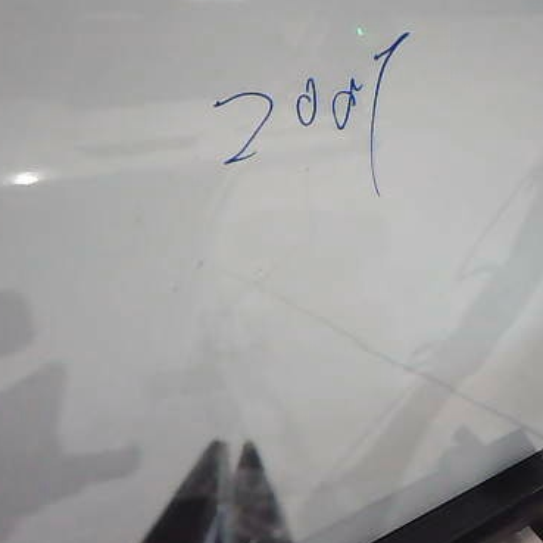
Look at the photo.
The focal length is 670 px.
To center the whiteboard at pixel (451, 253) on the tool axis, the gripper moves 3.9 inches to the right and 5.6 inches down.
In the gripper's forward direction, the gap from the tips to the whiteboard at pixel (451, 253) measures 10.7 inches.
